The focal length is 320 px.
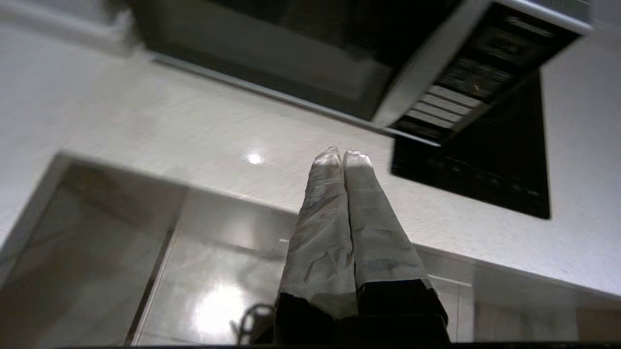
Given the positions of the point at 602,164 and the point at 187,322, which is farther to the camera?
the point at 187,322

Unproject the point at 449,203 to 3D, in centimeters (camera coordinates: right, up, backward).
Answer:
(23.7, -4.4, -54.1)

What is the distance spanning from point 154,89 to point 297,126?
0.778 feet

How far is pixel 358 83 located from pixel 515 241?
1.261 ft

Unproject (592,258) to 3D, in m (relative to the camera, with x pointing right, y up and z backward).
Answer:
(0.509, -0.146, -0.564)

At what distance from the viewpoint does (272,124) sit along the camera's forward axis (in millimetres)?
527

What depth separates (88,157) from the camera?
1.464 feet

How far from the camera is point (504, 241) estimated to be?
534 mm

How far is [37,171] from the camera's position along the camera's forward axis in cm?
42.8

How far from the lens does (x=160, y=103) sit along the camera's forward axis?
0.499m

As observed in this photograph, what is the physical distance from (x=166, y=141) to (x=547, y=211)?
67.2 centimetres

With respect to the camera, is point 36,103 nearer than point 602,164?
Yes

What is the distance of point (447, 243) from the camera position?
0.514 metres

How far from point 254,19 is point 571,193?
0.662 m

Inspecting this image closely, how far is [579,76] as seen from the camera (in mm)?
744

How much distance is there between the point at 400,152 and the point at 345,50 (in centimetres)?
22.3

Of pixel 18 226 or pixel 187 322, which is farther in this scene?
pixel 187 322

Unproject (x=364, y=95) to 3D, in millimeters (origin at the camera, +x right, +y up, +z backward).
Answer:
(81, 127, -481)

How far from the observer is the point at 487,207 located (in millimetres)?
552

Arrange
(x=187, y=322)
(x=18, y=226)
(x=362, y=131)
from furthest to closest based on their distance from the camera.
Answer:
(x=187, y=322) → (x=362, y=131) → (x=18, y=226)

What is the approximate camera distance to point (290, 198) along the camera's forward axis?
0.487 metres

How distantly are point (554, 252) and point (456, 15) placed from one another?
1.531ft

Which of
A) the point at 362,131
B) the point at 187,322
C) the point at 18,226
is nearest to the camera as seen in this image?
the point at 18,226
